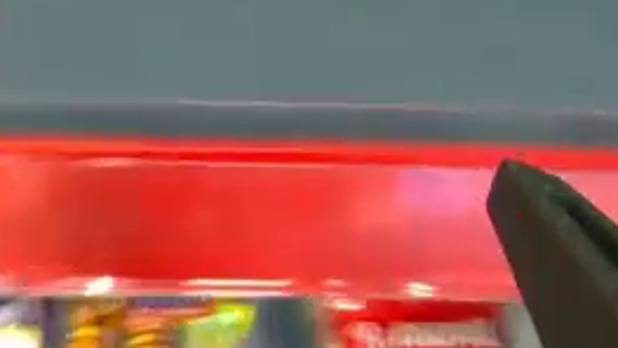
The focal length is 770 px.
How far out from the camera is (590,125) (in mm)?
200

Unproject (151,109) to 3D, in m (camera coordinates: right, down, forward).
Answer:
(-0.037, -0.015, 0.180)

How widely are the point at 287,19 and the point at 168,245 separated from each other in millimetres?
69

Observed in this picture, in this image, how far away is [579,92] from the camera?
20.7 centimetres

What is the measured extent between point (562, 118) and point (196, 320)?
0.399 meters

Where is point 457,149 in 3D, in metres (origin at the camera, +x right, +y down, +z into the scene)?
(0.033, -0.005, 0.193)

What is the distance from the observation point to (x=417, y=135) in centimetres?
19.2

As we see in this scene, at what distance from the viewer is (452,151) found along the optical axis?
19.3 cm

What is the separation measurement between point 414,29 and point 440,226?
0.175 ft

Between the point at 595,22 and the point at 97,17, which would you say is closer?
the point at 97,17

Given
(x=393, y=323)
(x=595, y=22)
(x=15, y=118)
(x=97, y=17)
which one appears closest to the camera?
(x=15, y=118)

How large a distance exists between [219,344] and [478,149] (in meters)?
0.385

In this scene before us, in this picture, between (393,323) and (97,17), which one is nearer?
(97,17)

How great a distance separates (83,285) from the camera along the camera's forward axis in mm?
189

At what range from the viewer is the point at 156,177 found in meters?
0.180

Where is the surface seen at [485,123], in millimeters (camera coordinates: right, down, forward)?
(39, -11, 195)

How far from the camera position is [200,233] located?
0.188 meters

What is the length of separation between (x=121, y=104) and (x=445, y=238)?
0.281 ft

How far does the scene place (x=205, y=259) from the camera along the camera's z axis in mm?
192

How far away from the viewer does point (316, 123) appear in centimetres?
18.7

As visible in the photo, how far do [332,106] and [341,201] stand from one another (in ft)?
0.074

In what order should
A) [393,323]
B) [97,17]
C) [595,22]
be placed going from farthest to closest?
[393,323]
[595,22]
[97,17]
